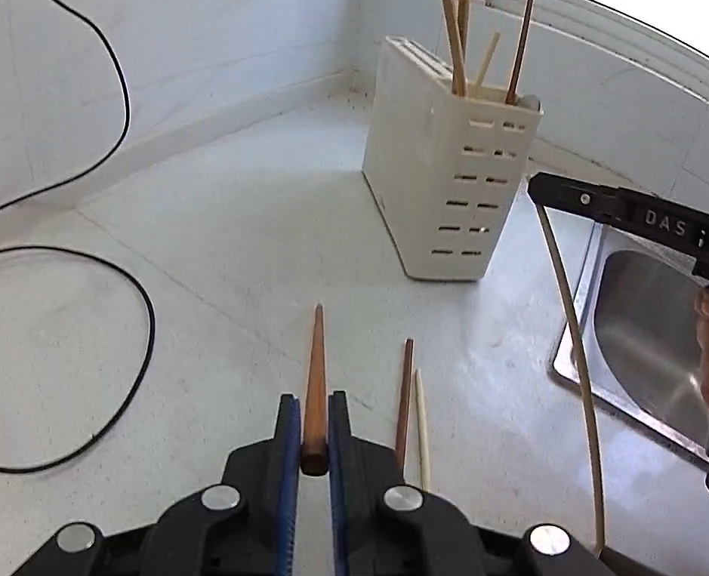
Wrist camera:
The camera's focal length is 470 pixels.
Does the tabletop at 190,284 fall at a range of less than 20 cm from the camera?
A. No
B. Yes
A
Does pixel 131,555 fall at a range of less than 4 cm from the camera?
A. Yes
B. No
B
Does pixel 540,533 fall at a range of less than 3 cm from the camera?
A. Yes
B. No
B
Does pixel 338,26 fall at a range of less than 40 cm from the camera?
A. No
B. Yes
A
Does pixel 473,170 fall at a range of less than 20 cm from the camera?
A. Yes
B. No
B
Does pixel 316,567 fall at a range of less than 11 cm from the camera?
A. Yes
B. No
B
